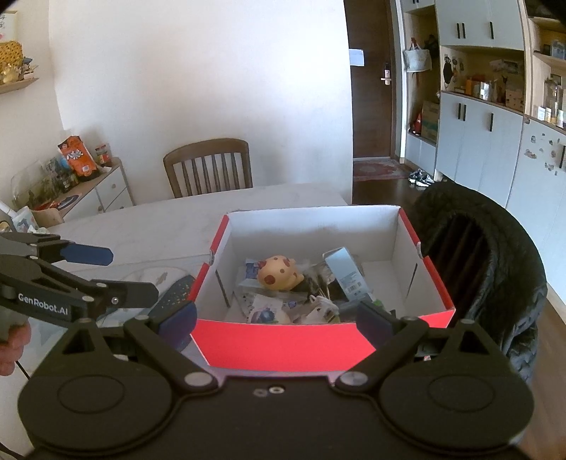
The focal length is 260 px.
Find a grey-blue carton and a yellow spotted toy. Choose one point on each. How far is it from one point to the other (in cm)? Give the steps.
Grey-blue carton: at (345, 271), depth ≈ 33.5 cm
Yellow spotted toy: at (278, 274), depth ≈ 32.1 cm
Gap in the image plane ≈ 8.8 cm
Depth gap = 33.5 - 32.1 = 1.4 cm
Total distance = √(gap in the image plane² + depth gap²) = √(8.8² + 1.4²) = 8.9 cm
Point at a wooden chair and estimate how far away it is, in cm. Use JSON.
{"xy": [209, 166], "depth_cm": 134.2}
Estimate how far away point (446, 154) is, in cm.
200.1
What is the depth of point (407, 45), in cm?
202.6
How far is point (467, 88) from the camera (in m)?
1.55
